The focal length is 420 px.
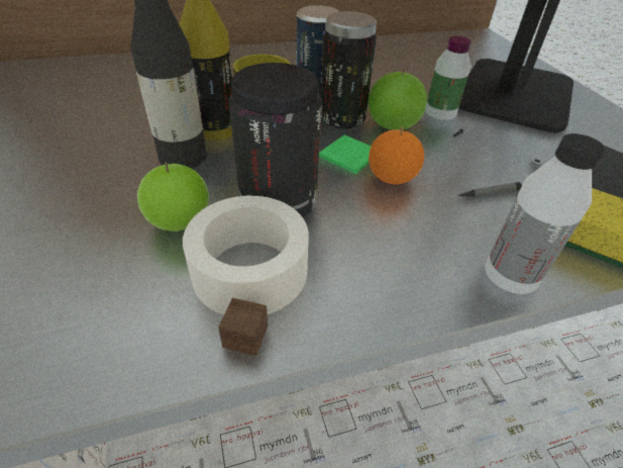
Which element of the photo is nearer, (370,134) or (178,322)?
(178,322)

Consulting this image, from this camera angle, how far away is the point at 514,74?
2.215 ft

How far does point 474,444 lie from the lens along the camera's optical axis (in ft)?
3.765

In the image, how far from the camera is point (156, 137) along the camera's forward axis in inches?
19.79

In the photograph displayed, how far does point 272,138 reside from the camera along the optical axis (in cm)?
38.2

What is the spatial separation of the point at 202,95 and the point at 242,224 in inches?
8.29

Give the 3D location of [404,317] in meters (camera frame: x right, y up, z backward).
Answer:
(0.083, -0.075, -0.377)

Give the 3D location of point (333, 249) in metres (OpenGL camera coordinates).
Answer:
(0.023, -0.016, -0.436)

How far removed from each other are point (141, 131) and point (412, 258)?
406 millimetres

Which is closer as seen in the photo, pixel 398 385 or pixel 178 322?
pixel 178 322

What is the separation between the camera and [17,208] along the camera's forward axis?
0.463m

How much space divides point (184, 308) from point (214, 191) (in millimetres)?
168

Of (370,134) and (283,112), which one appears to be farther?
(370,134)

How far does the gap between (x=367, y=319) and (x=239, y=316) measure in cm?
11.3

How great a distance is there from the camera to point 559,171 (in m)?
0.326

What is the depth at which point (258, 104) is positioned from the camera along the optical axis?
365mm

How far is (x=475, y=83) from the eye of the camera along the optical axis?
71.8 centimetres
